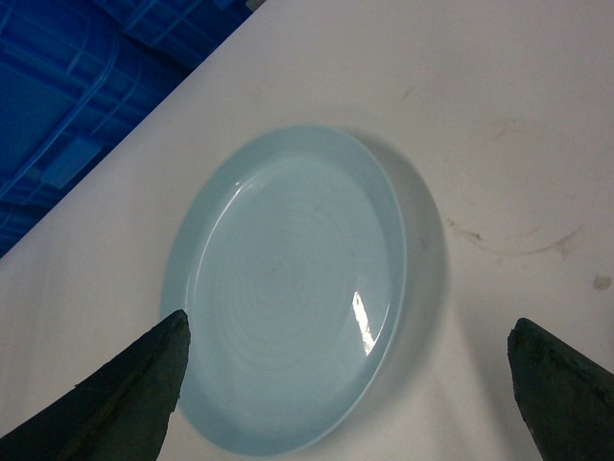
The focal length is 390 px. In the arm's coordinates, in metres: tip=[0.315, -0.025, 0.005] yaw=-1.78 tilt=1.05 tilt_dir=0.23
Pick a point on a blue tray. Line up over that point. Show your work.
Blue tray: pixel (296, 289)
Spot straight below the gripper: (449, 353)
Gap right in the image ~ -0.083 m
Gap up in the image ~ 0.040 m
Image right, in the arm's axes = (cos(yaw), sin(yaw)) = (cos(-1.78), sin(-1.78)) = (-0.208, -0.978)
Image up, in the arm's axes = (-sin(yaw), cos(yaw)) = (0.978, -0.208)
Move = gap right * image right + gap up * image up = -0.083 * (-0.208, -0.978) + 0.040 * (0.978, -0.208) = (0.056, 0.073) m
Goal = tip + move = (0.315, -0.025) + (0.056, 0.073) = (0.371, 0.048) m
Length of the move = sqrt(0.056**2 + 0.073**2) = 0.092 m
Lined up before moving (within 0.02 m)? 0.092 >= 0.02, so no
